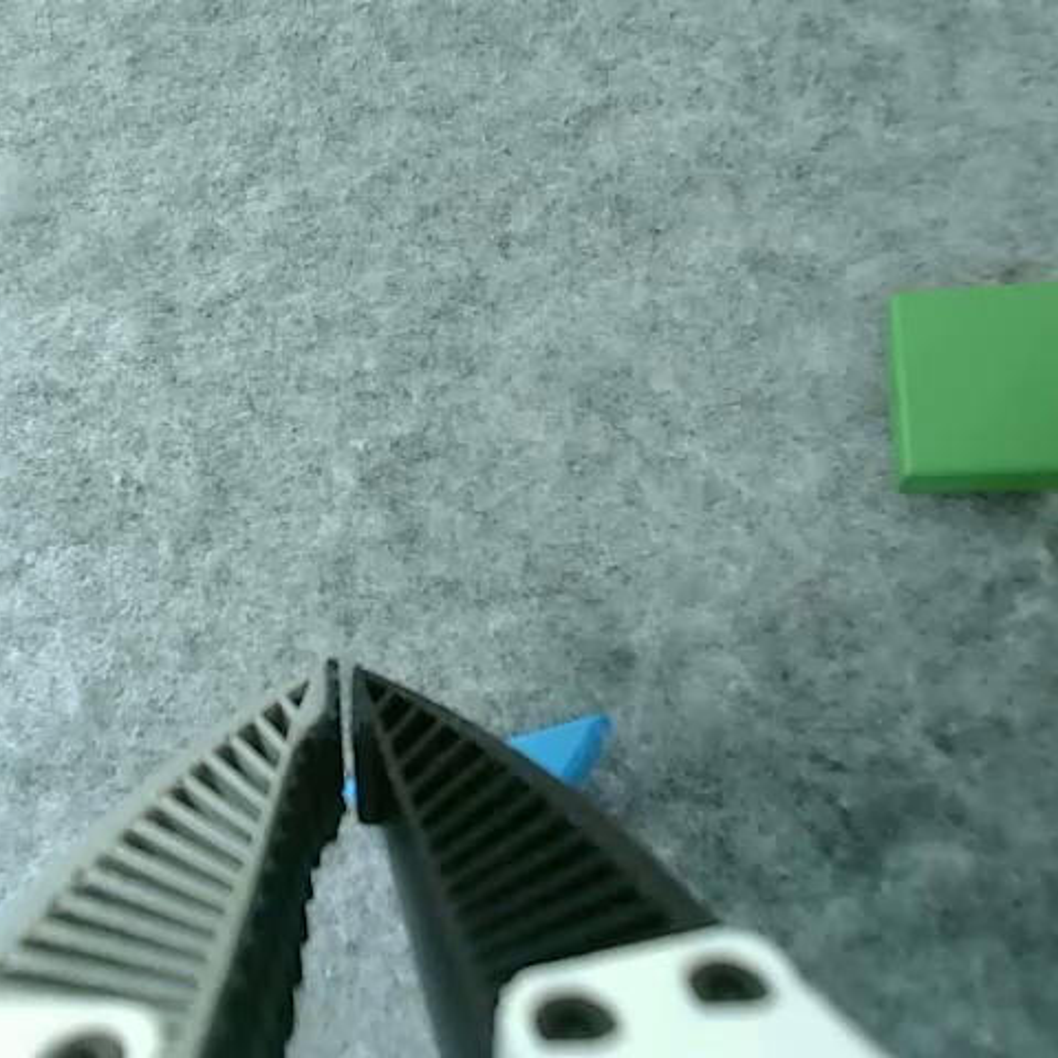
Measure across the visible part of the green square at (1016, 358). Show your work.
Physical size ≈ 3.4 cm
Edge pixels: (1015, 286), (1019, 491)
Apparent size = √((1019 − 1015)² + (491 − 286)²) = 205 px
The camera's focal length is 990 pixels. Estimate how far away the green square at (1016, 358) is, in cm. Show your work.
Distance = focal length × physical size / apparent size = 990 × 3.4 / 205 = 16.4 cm
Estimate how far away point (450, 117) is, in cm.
22.3
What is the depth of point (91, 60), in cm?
26.5
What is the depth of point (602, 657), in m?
0.174
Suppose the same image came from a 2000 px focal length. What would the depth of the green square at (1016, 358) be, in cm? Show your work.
Distance = focal length × physical size / apparent size = 2000 × 3.4 / 205 = 33.2 cm
